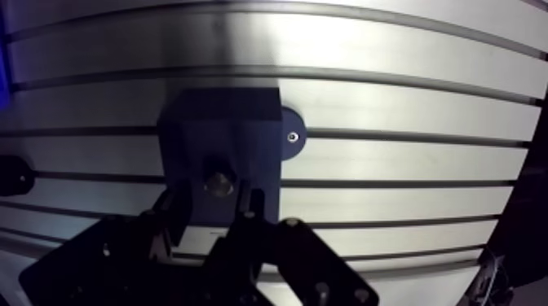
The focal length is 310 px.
The range from the camera to point column 201, row 109 is 0.19 metres.
The vector from point column 201, row 109 to point column 468, row 173 has a length of 0.26 metres.
Measured from the camera, the closer of point column 427, row 197 and point column 232, row 84 is point column 232, row 84.
Relative to the camera, point column 468, row 173 sits at a depth of 0.28 metres.
Relative to the camera, point column 461, row 120 sits at a depth of 0.25 metres.
The estimated depth of point column 226, row 115 from the camera is 0.18 metres.
As far as I can tell, point column 337, row 168 is 0.27 metres from the camera.
